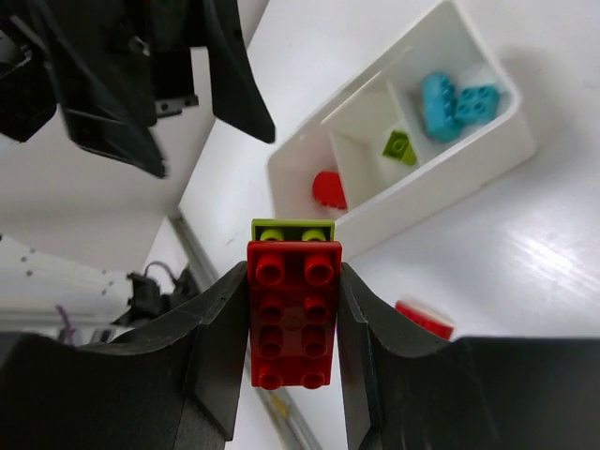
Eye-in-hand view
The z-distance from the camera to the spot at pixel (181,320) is 8.6 centimeters.
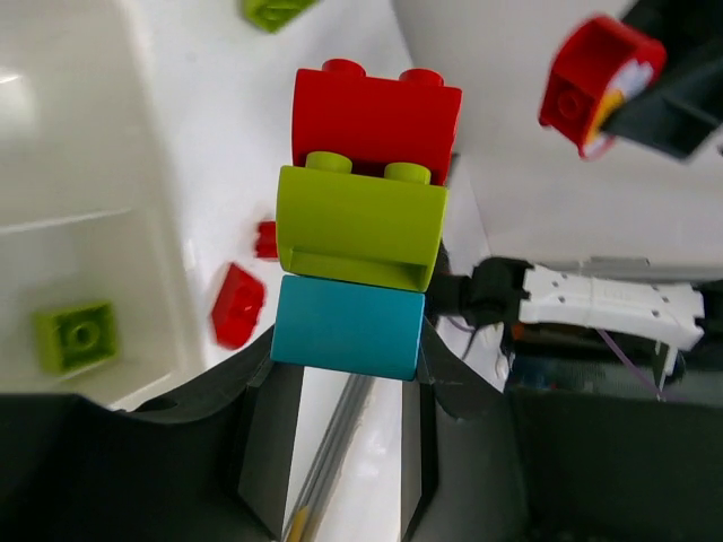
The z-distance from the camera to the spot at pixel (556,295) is 54.7 centimeters.
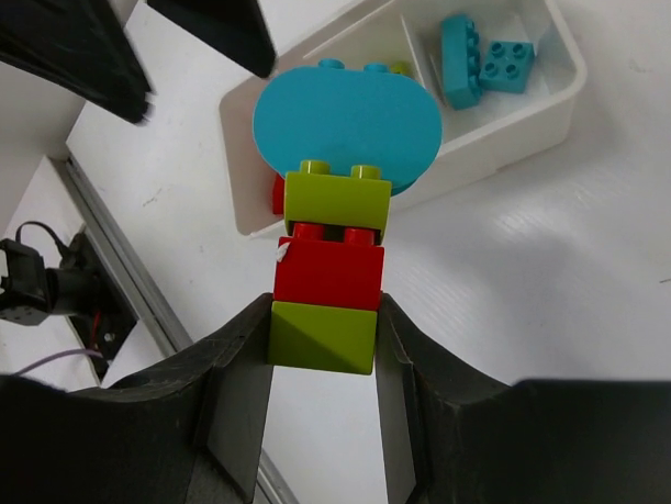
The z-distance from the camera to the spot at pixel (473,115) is 34.8 centimeters.
